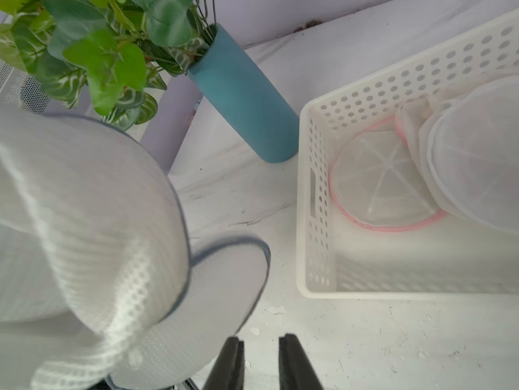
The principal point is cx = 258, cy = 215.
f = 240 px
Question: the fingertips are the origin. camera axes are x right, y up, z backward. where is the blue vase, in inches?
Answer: (-1.6, 8.4, -8.8)

